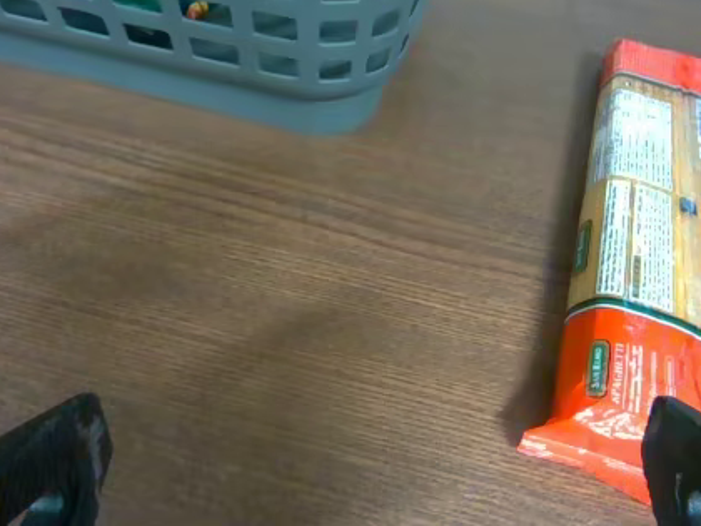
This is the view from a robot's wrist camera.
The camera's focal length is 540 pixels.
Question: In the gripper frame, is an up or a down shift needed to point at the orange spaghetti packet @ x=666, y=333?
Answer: down

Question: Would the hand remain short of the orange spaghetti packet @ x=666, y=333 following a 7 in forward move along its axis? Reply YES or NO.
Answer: NO

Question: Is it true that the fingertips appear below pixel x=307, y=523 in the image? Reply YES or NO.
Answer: NO

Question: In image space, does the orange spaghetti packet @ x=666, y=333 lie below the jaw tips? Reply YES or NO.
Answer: NO

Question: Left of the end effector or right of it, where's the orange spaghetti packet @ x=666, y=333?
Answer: right

